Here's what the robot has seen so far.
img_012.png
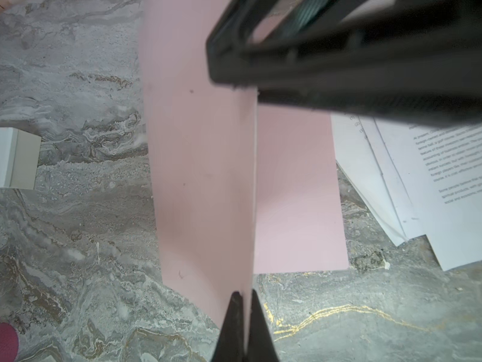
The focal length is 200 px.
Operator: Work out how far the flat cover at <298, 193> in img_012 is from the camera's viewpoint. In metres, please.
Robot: about 0.26 meters
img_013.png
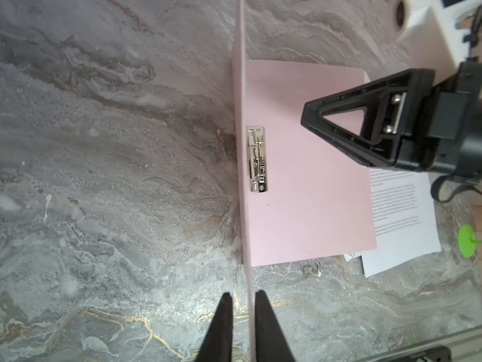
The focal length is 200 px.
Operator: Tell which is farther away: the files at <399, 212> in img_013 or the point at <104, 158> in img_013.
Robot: the files at <399, 212> in img_013
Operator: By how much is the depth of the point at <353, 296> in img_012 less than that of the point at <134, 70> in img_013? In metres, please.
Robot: 0.05 meters
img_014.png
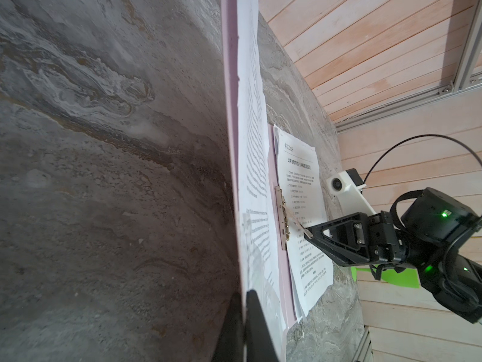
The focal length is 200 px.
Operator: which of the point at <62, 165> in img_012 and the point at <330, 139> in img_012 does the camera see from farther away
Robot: the point at <62, 165> in img_012
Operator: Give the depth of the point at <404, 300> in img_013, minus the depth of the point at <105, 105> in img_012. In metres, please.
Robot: 0.06 meters
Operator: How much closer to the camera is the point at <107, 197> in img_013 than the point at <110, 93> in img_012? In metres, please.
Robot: 0.08 meters
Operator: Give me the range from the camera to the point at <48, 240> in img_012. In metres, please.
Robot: about 0.32 meters
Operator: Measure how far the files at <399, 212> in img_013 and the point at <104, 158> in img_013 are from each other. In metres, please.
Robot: about 0.53 meters
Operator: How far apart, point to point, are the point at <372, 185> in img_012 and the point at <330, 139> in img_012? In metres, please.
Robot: about 0.07 meters
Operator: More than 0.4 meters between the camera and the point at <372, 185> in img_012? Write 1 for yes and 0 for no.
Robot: 0
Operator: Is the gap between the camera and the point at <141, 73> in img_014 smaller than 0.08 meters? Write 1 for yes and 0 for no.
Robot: 0
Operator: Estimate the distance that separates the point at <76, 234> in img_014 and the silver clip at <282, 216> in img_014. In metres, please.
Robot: about 0.27 meters
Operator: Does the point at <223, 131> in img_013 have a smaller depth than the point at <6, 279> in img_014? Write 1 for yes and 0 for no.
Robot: 0
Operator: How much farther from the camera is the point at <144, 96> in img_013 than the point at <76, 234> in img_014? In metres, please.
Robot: 0.15 meters
